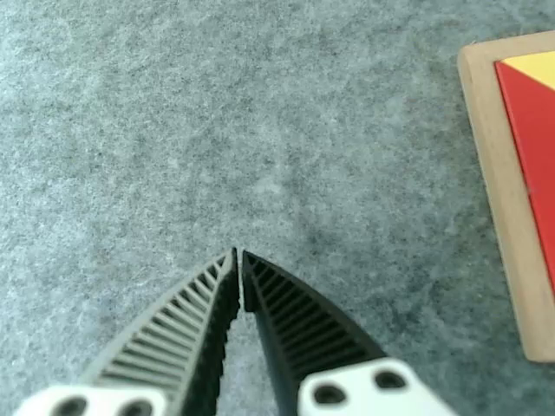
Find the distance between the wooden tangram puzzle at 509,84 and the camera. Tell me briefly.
From the viewpoint of this photo, the wooden tangram puzzle at 509,84 is 5.5 in away.
